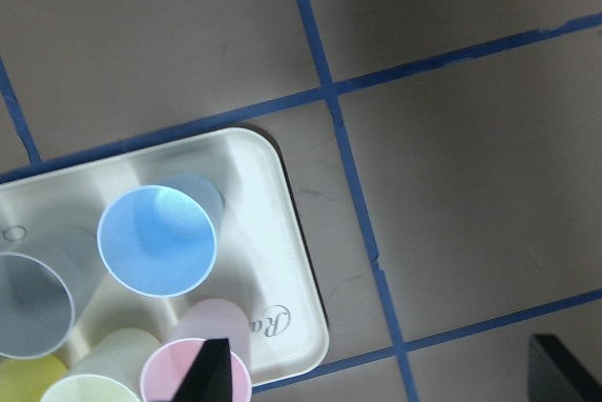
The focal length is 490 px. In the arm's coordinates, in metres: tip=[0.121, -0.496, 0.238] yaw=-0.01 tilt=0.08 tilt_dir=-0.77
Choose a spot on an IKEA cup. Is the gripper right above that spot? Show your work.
IKEA cup: pixel (24, 379)
Going straight down, the gripper lands at: (337, 188)
Error right in the picture ≈ -0.249 m
Error up in the picture ≈ -0.133 m
Picture right, in the arm's axes = (cos(yaw), sin(yaw)) = (cos(-0.01), sin(-0.01)) = (1.000, -0.010)
Picture up, in the arm's axes = (-sin(yaw), cos(yaw)) = (0.010, 1.000)
Move = error right × picture right + error up × picture up = -0.249 × (1.000, -0.010) + (-0.133) × (0.010, 1.000) = (-0.250, -0.131) m
Goal = tip + move = (0.121, -0.496) + (-0.250, -0.131) = (-0.129, -0.627) m
Distance to move = √((-0.250)² + (-0.131)²) = 0.282 m
Lined up (within 0.02 m)? 0.282 ≥ 0.02, so no
